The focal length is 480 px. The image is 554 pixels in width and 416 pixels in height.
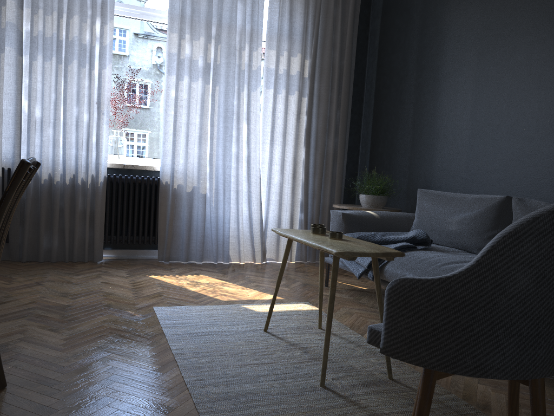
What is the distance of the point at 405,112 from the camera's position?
4338mm

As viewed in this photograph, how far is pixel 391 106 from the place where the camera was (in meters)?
4.54

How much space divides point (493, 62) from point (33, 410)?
3.43m

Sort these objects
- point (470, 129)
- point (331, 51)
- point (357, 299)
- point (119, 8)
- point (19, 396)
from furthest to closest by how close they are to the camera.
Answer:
point (331, 51), point (119, 8), point (470, 129), point (357, 299), point (19, 396)

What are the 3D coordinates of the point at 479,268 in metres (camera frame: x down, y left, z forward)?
(0.13, -0.48, 1.14)

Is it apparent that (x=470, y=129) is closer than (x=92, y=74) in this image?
Yes

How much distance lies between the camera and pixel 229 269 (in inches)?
162

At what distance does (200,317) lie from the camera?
267cm

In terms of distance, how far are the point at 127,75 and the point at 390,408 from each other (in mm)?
3477

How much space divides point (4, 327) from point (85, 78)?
2254mm

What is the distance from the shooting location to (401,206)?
434 centimetres

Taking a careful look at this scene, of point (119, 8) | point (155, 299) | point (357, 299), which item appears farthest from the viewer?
point (119, 8)

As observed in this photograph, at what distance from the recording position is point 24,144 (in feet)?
12.4

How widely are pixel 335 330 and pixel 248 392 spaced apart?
0.93 meters

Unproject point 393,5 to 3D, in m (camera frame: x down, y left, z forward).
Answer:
(-2.01, -1.11, 4.58)

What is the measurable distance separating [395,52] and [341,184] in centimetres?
133

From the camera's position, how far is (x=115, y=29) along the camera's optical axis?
429 cm

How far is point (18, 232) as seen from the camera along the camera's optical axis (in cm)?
381

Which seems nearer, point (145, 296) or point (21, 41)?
point (145, 296)

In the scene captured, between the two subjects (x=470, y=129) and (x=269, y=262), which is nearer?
(x=470, y=129)

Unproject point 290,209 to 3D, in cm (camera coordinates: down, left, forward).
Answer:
(-6, -13, 464)

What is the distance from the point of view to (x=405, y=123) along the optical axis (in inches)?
171

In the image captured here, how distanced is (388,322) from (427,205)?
2342 millimetres
